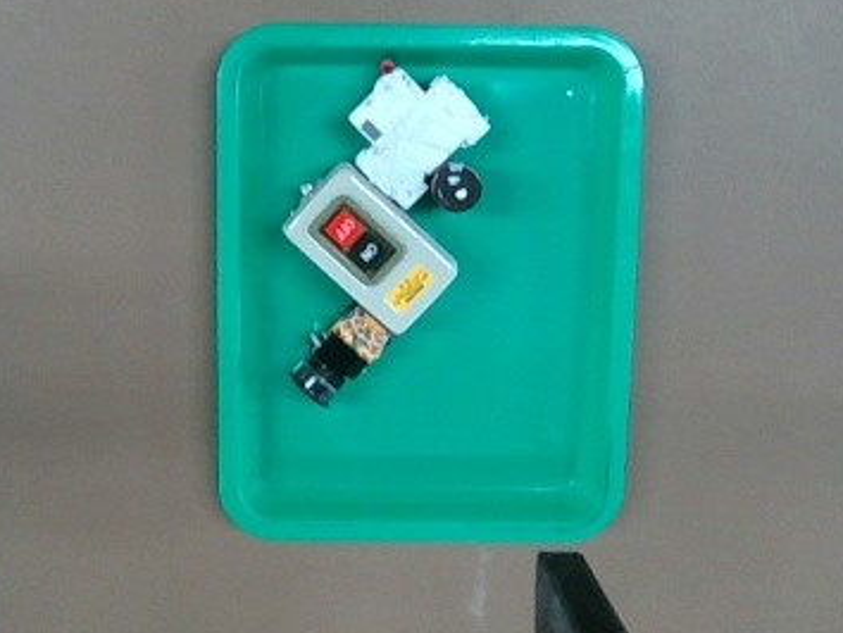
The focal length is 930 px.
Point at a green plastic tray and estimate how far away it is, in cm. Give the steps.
Location: (486, 429)
Endpoints: (429, 27), (429, 539)
Size in pixels = 539 − 27 = 512 px
True size ≈ 32.8 cm
Distance = focal length × true size ÷ size in pixels = 930 × 32.8 ÷ 512 = 59.6 cm
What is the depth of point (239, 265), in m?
0.578
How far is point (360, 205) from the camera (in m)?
0.552
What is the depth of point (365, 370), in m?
0.613
